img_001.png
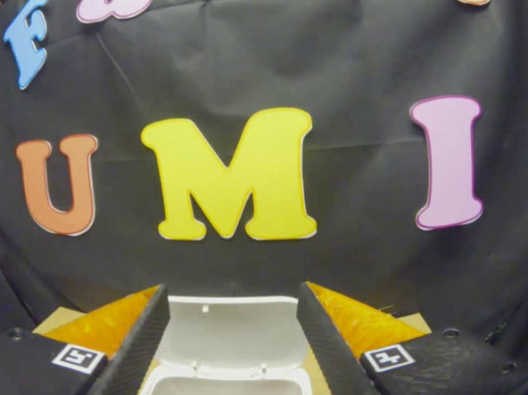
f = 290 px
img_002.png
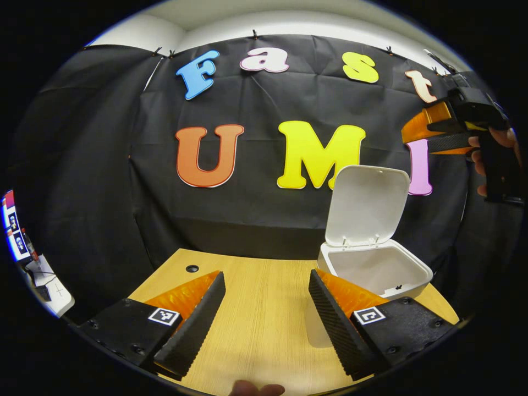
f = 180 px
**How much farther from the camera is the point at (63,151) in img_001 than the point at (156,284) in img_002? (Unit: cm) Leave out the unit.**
11.7

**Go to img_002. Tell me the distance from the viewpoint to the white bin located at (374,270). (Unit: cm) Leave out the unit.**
35.5

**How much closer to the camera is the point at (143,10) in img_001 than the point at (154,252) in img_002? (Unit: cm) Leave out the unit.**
26.7

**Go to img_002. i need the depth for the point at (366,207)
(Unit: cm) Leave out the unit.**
31.9

